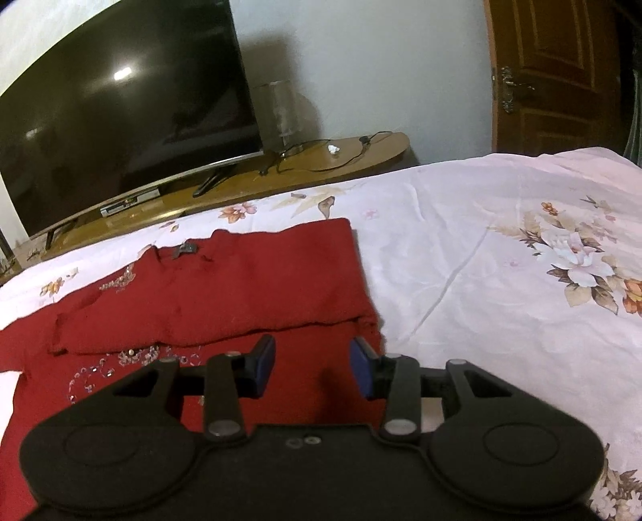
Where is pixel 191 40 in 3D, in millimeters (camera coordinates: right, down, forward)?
(-349, -656, 620)

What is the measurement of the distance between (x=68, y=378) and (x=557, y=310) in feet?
1.60

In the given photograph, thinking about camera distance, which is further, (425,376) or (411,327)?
(411,327)

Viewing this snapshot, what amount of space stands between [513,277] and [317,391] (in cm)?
22.0

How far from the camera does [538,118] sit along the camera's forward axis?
83.5 cm

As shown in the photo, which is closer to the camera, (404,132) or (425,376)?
(425,376)

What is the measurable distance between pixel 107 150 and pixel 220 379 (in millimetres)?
1048

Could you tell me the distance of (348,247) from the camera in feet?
1.01

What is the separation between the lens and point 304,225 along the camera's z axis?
1.175ft

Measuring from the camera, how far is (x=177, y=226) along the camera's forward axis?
48.0cm

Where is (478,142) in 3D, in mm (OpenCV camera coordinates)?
(715, -540, 1058)

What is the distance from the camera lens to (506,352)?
19.1 centimetres

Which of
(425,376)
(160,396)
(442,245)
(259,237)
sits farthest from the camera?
(259,237)

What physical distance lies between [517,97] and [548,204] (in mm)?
874

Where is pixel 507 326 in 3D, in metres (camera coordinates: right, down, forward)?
(0.164, 0.049, 0.209)

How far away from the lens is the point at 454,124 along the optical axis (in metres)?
1.02

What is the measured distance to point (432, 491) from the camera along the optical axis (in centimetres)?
3.7

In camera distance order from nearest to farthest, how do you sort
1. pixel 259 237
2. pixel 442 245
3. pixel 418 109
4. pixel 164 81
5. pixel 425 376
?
pixel 425 376 < pixel 442 245 < pixel 259 237 < pixel 164 81 < pixel 418 109

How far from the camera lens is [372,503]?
3.6 centimetres

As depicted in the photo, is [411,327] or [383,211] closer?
[411,327]

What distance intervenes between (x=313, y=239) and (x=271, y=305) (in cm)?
10.5

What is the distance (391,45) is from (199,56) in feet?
2.25

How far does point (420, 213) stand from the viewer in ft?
1.23
